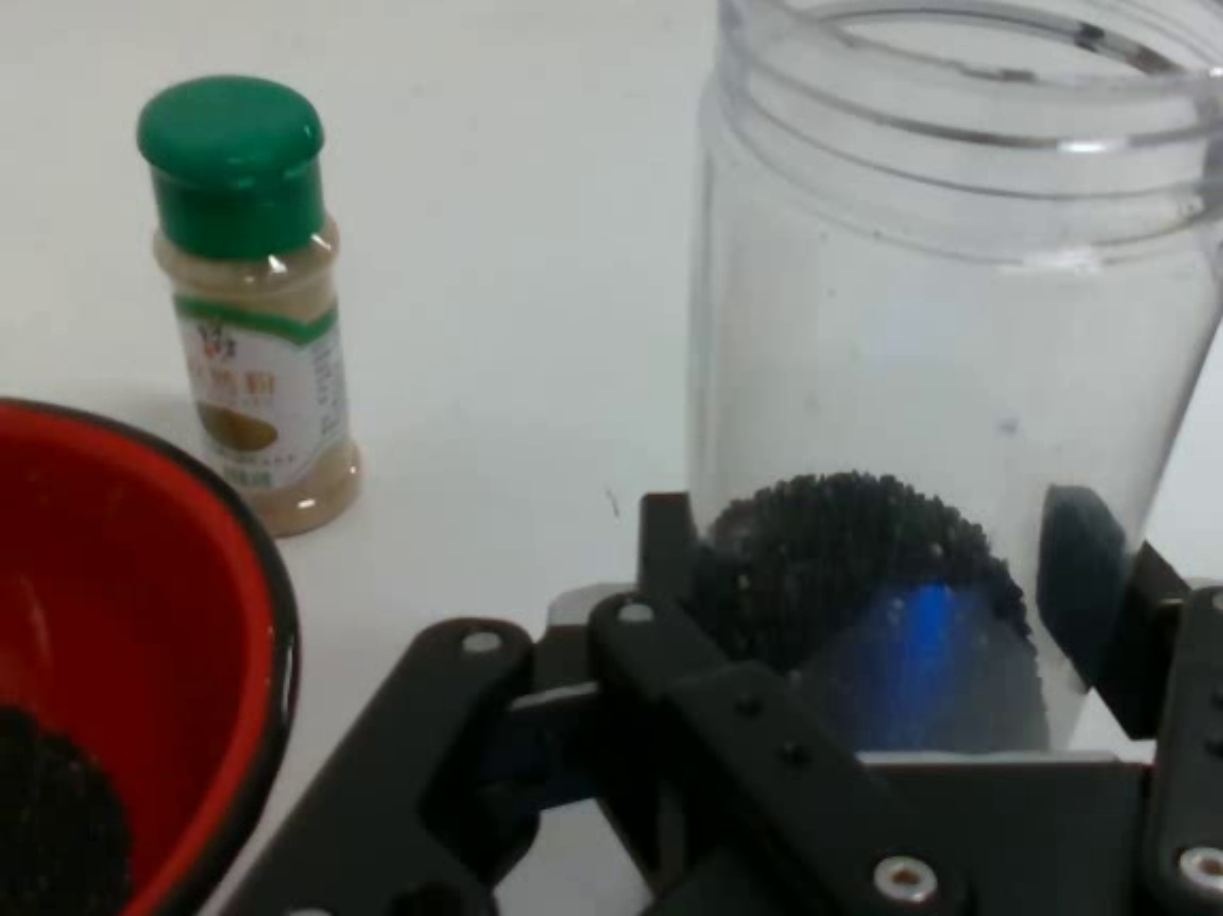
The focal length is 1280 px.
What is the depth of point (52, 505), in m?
0.257
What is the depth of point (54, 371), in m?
0.364
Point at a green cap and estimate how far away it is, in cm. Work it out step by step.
Position in the image: (235, 171)
Endpoints: (230, 77), (230, 258)
Apparent size = 258 - 77 = 181 px
Real size ~ 4.0 cm
Distance from the camera = focal length * real size / apparent size = 1280 * 4.0 / 181 = 28.3 cm
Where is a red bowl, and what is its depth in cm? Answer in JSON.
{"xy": [128, 620], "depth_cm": 25.7}
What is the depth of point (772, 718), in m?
0.114
